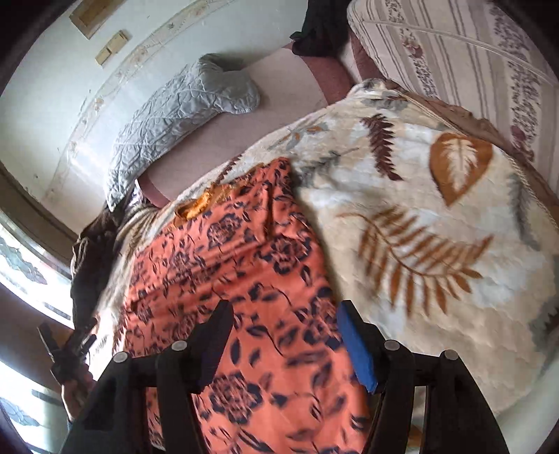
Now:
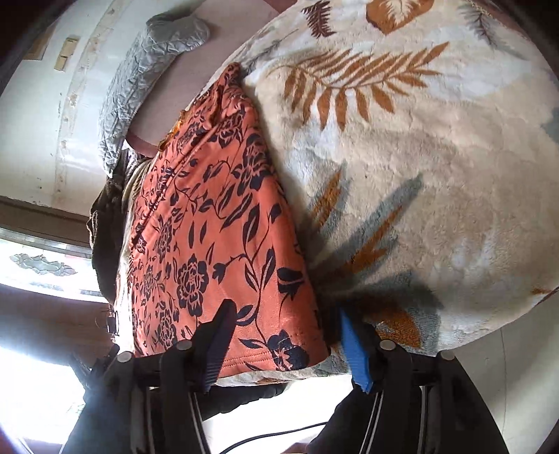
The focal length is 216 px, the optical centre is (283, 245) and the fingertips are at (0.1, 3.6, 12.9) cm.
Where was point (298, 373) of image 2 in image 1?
out of view
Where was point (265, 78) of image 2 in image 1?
[335, 217]
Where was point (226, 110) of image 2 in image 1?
[284, 229]
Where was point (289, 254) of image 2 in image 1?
[363, 408]
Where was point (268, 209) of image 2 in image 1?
[346, 372]
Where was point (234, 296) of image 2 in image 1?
[296, 423]
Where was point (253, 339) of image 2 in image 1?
[306, 451]
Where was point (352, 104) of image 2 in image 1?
[418, 295]
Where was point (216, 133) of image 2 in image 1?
[270, 252]
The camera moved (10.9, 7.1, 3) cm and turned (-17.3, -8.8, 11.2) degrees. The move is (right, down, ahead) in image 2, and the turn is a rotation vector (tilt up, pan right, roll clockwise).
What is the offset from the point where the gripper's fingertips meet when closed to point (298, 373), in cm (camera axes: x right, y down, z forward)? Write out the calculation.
Same point in image 1: out of view, so can't triangulate
Depth ≈ 14.5 cm
Right of the camera ≈ 1.2 cm
Down from the camera ≈ 9.8 cm
Offset = (right, down, depth) - fingertips = (1.2, 9.8, 14.5) - (0.1, 3.6, 12.9) = (1.1, 6.2, 1.6) cm
If I closed now, would that point be between the fingertips? no
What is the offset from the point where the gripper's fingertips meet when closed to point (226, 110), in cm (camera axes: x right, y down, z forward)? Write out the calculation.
Same point in image 1: (284, 229)
Lens distortion: too large to triangulate
Depth ≈ 24.0 cm
Right of the camera ≈ -7.6 cm
Down from the camera ≈ -18.1 cm
Offset = (right, down, depth) - fingertips = (-7.6, -18.1, 24.0) - (0.1, 3.6, 12.9) = (-7.7, -21.7, 11.1) cm
If I closed now, would that point be between the fingertips? no
